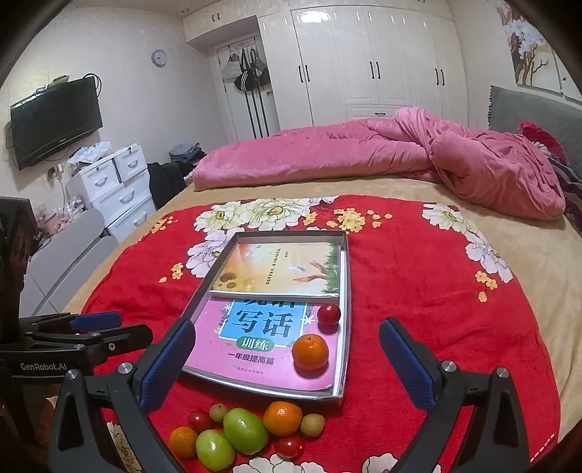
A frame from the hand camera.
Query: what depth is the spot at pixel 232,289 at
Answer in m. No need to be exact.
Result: 0.3 meters.
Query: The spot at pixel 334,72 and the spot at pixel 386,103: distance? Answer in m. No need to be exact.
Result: 0.7 meters.
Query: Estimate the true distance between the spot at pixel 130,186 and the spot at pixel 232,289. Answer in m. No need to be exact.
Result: 1.4 meters.
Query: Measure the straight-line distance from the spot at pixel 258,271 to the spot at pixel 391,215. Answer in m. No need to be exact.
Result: 0.3 meters.
